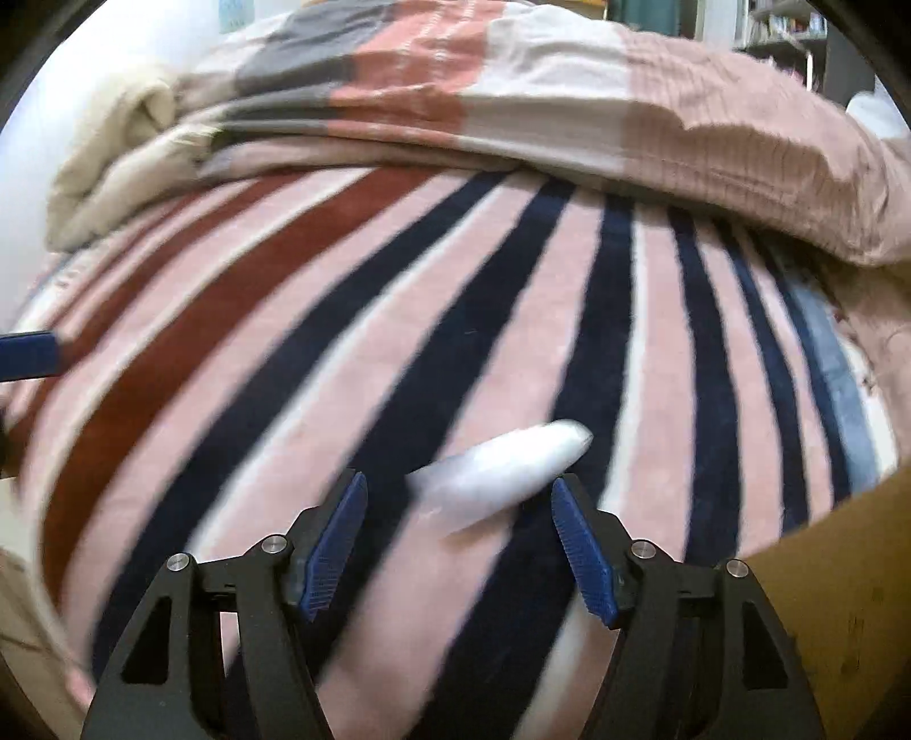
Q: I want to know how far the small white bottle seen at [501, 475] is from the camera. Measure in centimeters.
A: ~11.4 cm
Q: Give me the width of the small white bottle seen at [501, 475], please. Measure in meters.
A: ~0.025 m
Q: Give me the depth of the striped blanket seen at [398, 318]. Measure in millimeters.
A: ~177 mm
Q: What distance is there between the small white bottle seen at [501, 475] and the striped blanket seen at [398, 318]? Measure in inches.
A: ~4.0 in
